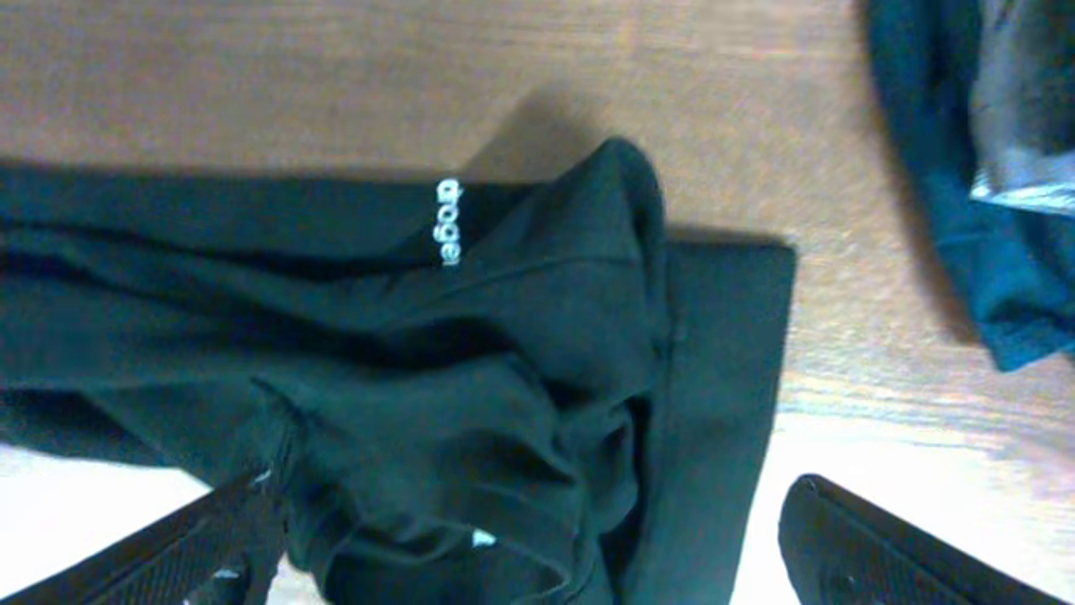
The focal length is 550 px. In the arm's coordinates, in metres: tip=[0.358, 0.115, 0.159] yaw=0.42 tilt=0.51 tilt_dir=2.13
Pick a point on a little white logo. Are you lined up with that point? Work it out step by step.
Little white logo: pixel (449, 192)
Going straight down, the gripper lands at: (560, 407)
Offset right in the picture ~ -0.055 m
Offset up in the picture ~ 0.100 m
Picture right, in the arm's axes = (cos(yaw), sin(yaw)) = (cos(0.42), sin(0.42)) = (0.913, 0.408)
Picture up, in the arm's axes = (-sin(yaw), cos(yaw)) = (-0.408, 0.913)
Move = offset right * picture right + offset up * picture up = -0.055 * (0.913, 0.408) + 0.100 * (-0.408, 0.913) = (-0.091, 0.069) m
Goal = tip + move = (0.358, 0.115) + (-0.091, 0.069) = (0.267, 0.184) m
Distance to move = sqrt((-0.091)**2 + 0.069**2) = 0.114 m
Lined up (within 0.02 m)? 0.114 >= 0.02, so no
